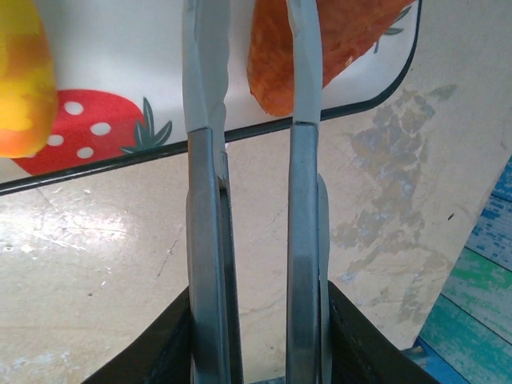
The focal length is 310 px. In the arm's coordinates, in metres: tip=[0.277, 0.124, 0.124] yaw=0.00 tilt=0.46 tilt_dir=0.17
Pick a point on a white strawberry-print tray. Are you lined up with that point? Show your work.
White strawberry-print tray: at (120, 48)
Spot straight below the gripper: (261, 296)
Offset right in the picture ≈ -0.021 m
Offset up in the picture ≈ 0.072 m
Picture right, in the arm's axes = (cos(yaw), sin(yaw)) = (cos(0.00), sin(0.00)) = (1.000, 0.000)
Picture up, in the arm's axes = (-sin(yaw), cos(yaw)) = (0.000, 1.000)
Move = offset right × picture right + offset up × picture up = -0.021 × (1.000, 0.000) + 0.072 × (0.000, 1.000) = (-0.021, 0.072) m
Goal = tip + move = (0.277, 0.124) + (-0.021, 0.072) = (0.256, 0.196) m
Length of the move = √((-0.021)² + 0.072²) = 0.075 m
Lined up (within 0.02 m)? 0.075 ≥ 0.02, so no
